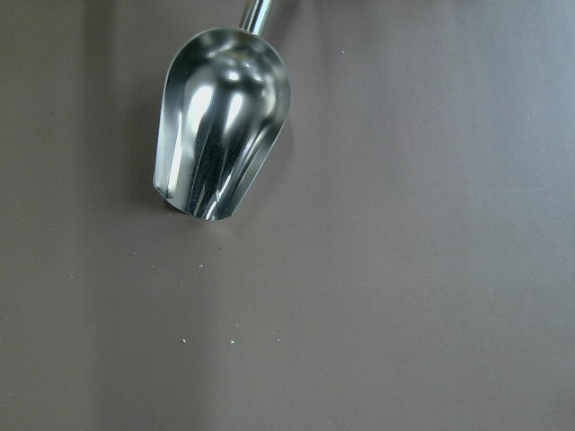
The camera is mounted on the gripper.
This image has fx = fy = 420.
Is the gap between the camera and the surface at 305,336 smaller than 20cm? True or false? False
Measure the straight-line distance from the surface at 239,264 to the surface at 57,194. About 16.3cm
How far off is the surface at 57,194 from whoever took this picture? About 34.7cm
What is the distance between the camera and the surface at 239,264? About 34.8cm
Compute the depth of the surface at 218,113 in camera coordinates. About 32.8cm
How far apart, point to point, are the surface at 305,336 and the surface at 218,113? About 19.5cm
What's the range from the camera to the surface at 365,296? About 34.9cm
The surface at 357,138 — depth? About 35.7cm
